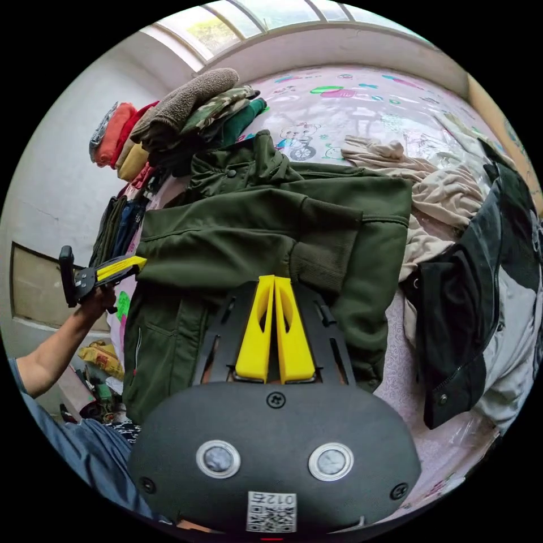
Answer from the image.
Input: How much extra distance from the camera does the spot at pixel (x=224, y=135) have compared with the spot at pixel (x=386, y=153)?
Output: 16.4 cm farther.
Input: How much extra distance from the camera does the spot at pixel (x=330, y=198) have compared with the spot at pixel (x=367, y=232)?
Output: 2.8 cm farther.
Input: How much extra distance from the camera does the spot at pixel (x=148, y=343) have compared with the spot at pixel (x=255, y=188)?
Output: 7.2 cm farther.
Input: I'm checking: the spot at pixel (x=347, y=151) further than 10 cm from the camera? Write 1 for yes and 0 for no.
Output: 1
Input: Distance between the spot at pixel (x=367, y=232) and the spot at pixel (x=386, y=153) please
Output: Estimated: 20.1 cm.
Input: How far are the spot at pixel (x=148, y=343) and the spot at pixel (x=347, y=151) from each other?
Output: Straight line: 64.3 cm.
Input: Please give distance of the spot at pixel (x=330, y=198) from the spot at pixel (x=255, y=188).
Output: Approximately 12.6 cm.
